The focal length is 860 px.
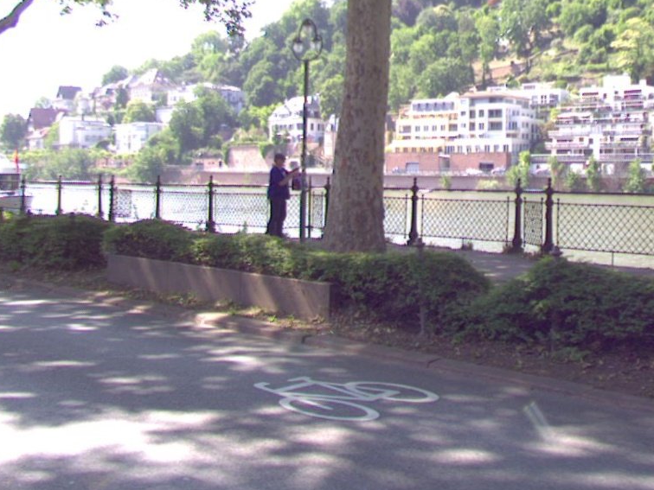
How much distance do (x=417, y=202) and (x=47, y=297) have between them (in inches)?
287

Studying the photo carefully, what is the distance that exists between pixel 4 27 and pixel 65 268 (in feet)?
40.4

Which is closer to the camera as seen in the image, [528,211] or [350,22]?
[350,22]

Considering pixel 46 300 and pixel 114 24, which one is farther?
pixel 114 24

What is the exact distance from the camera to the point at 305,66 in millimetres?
14443

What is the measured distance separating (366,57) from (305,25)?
3.48m

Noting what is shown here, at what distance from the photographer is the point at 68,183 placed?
27003 millimetres

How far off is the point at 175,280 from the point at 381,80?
11.6 feet

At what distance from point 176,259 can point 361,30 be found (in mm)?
3664

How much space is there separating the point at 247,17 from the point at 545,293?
19121 mm

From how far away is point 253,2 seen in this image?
1055 inches

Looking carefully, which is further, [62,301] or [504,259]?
[504,259]

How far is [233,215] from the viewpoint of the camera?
1981cm

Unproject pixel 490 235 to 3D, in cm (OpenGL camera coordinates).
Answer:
(289, 15, -1516)

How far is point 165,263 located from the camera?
35.6 ft

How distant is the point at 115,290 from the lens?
11.4m

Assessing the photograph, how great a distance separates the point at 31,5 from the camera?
78.1ft

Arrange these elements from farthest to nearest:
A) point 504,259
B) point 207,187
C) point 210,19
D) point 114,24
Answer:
point 114,24 → point 210,19 → point 207,187 → point 504,259

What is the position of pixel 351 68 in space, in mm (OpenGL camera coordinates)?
(334, 2280, -11397)

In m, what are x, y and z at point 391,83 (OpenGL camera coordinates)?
(0.86, 2.09, -11.37)

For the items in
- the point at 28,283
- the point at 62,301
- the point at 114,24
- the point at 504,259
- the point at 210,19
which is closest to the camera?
the point at 62,301

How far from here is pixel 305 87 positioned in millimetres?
14485

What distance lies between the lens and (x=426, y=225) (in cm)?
1622
